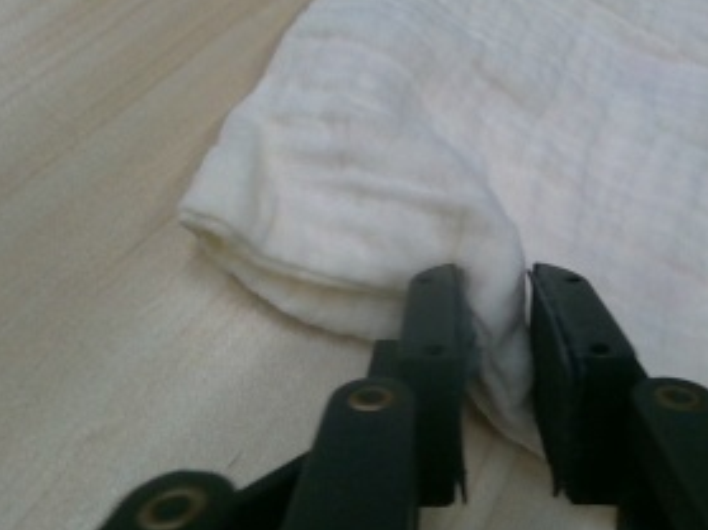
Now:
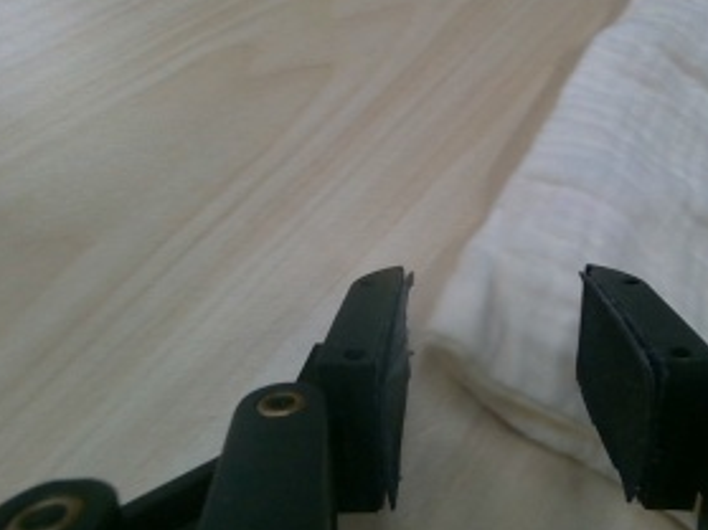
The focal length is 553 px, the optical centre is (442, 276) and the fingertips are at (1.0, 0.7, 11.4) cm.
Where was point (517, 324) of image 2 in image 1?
[289, 194]
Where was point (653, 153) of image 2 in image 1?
[448, 13]
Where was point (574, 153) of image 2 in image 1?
[350, 5]
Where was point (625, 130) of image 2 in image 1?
out of view
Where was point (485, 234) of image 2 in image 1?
[251, 102]
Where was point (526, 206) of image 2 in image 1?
[294, 66]
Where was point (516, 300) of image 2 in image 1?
[286, 168]
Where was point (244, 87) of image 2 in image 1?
out of view
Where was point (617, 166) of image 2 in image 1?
[397, 14]
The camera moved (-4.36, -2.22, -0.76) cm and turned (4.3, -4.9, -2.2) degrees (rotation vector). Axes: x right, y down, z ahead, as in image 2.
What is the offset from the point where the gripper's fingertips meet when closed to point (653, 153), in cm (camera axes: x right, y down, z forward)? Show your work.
Same point in image 1: (448, 13)
Lens distortion: small
Corrected for the turn = (448, 13) rotated by (-4.3, 4.9, 2.2) degrees = (504, 62)
Shift in x = 504 - 653 = -149 px
Pixels from centre = 504 - 442 = 62 px
Depth = (focal length * move right - pixels from centre * move ahead) / shift = (553 * (-4.36) - 62 * (-0.76)) / (-149) = (-2411.08 - (-47.12)) / (-149) = -2363.96 / (-149) = 15.9 cm
Right of the camera = (x - centre x) * depth / focal length = (653 - 442) * 15.9 / 553 = 6.1 cm
Down from the camera = (y - centre y) * depth / focal length = (153 - 276) * 15.9 / 553 = -3.5 cm
Offset = (right, down, depth) - fingertips = (6.1, -3.5, 15.9) - (1.0, 0.7, 11.4) = (5.1, -4.2, 4.5) cm
Would closing now pinch that exact spot? no
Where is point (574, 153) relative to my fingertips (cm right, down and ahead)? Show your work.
Same point in image 1: (350, 5)
Lens distortion: small
Corrected for the turn = (350, 5) rotated by (-4.3, 4.9, 2.2) degrees = (409, 55)
Shift in x = 409 - 574 = -165 px
Pixels from centre = 409 - 442 = -33 px
Depth = (focal length * move right - pixels from centre * move ahead) / shift = (553 * (-4.36) - (-33) * (-0.76)) / (-165) = (-2411.08 - 25.08) / (-165) = -2436.16 / (-165) = 14.8 cm
Right of the camera = (x - centre x) * depth / focal length = (574 - 442) * 14.8 / 553 = 3.5 cm
Down from the camera = (y - centre y) * depth / focal length = (153 - 276) * 14.8 / 553 = -3.3 cm
Offset = (right, down, depth) - fingertips = (3.5, -3.3, 14.8) - (1.0, 0.7, 11.4) = (2.5, -4.0, 3.4) cm
Would closing now pinch that exact spot? no
